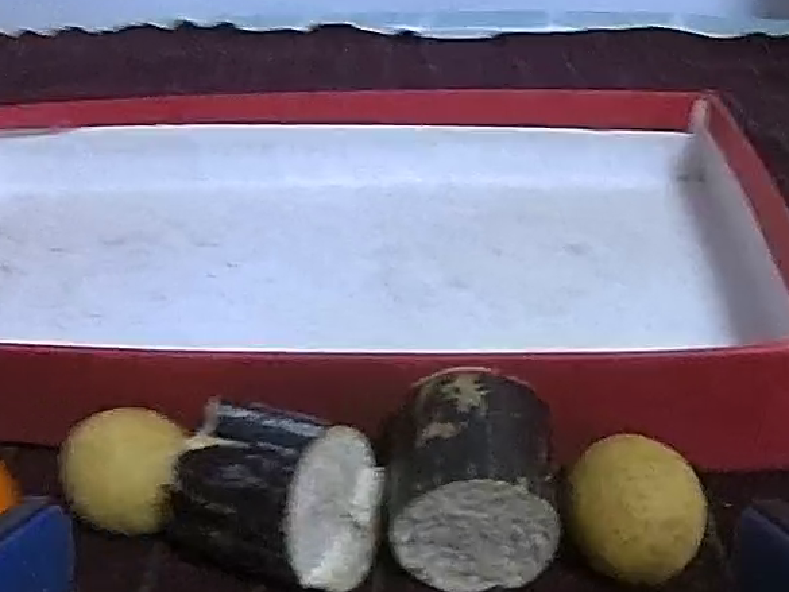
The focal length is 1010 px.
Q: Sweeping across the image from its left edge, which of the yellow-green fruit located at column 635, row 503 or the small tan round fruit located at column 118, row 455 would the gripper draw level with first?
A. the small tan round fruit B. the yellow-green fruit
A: A
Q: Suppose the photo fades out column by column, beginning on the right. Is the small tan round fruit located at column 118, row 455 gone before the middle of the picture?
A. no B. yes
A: A
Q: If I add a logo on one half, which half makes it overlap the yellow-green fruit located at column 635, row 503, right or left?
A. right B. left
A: A
